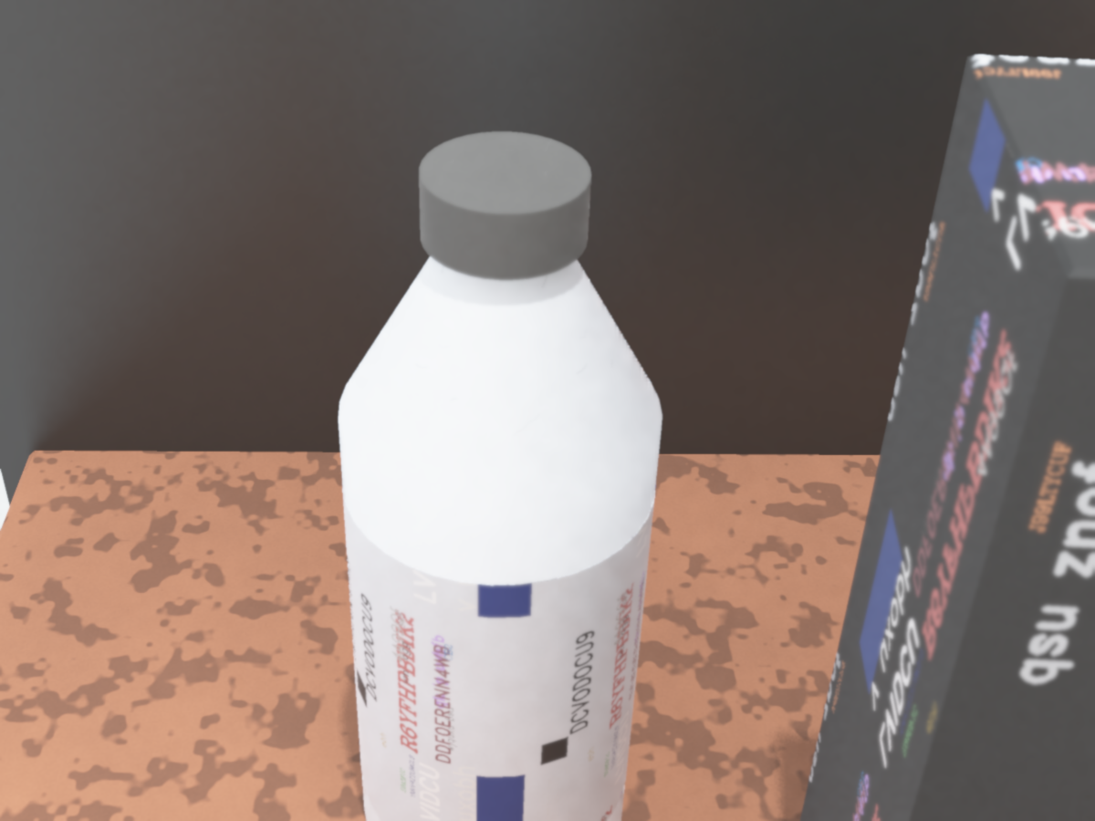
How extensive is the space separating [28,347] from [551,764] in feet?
0.725

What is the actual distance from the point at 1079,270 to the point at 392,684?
177 mm

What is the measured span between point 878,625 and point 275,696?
0.602ft

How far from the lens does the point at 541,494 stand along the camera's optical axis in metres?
0.265

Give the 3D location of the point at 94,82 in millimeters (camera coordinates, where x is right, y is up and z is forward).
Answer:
(-119, 86, 387)

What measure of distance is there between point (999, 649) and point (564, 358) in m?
0.093

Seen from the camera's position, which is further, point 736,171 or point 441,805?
point 736,171

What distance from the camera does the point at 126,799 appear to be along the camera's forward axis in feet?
1.172

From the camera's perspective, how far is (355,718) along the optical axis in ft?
1.246

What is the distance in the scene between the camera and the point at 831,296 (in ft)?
1.428

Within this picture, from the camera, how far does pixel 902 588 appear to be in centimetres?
24.4

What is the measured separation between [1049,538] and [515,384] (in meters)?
0.100

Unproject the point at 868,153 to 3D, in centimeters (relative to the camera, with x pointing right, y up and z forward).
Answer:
(8.8, 7.1, 40.7)

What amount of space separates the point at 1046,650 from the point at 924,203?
0.232 m

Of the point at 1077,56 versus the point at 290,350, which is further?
the point at 290,350

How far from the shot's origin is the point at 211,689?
0.386m

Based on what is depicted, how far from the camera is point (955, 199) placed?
0.727 ft

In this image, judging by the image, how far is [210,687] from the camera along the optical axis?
386 mm

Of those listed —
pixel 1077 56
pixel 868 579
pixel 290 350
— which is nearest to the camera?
pixel 868 579

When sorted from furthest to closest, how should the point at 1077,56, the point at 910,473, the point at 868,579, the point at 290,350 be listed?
the point at 290,350 > the point at 1077,56 > the point at 868,579 > the point at 910,473

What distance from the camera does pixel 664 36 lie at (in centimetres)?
38.4

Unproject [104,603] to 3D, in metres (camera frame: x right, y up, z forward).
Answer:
(-0.123, -0.054, 0.409)

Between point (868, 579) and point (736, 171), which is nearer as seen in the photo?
point (868, 579)
